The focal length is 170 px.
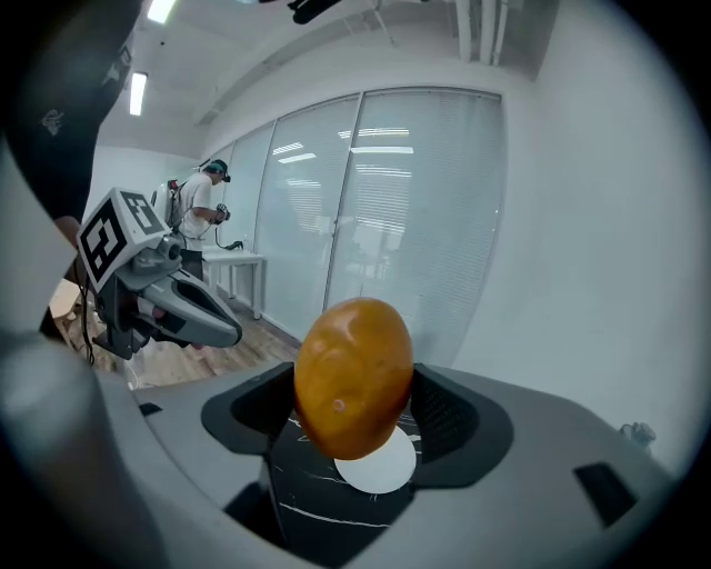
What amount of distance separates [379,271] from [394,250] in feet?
0.605

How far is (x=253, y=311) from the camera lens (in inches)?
71.14

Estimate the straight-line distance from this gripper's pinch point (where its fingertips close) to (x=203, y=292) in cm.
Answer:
17.9

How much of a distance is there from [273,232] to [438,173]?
5.029 feet

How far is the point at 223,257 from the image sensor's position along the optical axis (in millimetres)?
1308

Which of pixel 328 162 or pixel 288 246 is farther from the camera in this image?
pixel 288 246

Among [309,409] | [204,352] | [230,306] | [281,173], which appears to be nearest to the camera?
[309,409]

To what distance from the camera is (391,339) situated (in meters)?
0.073

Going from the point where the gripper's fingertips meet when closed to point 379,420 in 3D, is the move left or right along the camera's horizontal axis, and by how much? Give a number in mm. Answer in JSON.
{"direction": "right", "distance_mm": 18}

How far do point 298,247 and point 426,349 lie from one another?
1.353m

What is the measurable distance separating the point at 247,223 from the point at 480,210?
228.2 centimetres

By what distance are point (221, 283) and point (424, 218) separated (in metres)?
2.883

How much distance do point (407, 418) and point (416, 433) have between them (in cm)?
4.3

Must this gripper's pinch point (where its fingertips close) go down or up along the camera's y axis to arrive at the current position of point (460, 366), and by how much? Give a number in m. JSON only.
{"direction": "down", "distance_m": 0.521}

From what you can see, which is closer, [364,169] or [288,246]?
[364,169]

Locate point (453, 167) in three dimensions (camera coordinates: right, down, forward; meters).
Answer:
(0.621, -0.728, 0.838)

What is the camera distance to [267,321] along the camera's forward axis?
1.804m

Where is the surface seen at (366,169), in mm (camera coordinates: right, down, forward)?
(83, -830, 1085)

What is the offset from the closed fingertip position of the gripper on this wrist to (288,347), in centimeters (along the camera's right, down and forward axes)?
(-63.3, 56.5, 139.1)

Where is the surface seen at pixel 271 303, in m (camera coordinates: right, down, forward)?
(-0.935, 0.233, 1.769)

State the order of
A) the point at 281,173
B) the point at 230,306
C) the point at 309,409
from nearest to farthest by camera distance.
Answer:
1. the point at 309,409
2. the point at 281,173
3. the point at 230,306

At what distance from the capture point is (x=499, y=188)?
0.742 metres

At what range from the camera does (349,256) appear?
49.56 inches

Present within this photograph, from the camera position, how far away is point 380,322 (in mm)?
77

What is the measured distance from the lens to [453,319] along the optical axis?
3.283ft

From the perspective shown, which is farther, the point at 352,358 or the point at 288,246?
the point at 288,246

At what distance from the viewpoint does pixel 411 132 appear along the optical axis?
894 mm
